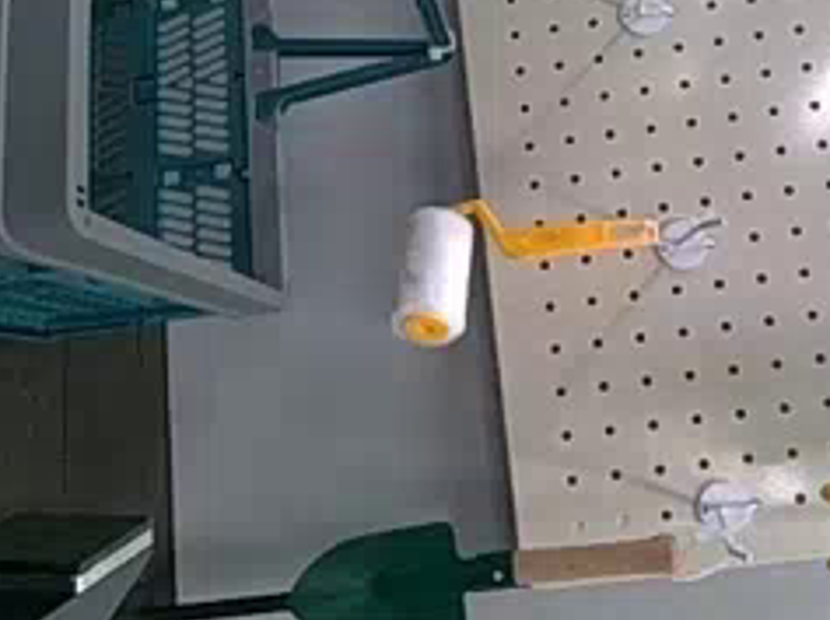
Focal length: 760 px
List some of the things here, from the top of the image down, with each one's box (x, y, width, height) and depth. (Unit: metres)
- yellow handled paint roller: [392, 200, 270, 147]; 0.441 m
- metal pegboard hook: [655, 214, 70, 59]; 0.517 m
- metal pegboard hook: [693, 480, 70, 84]; 0.486 m

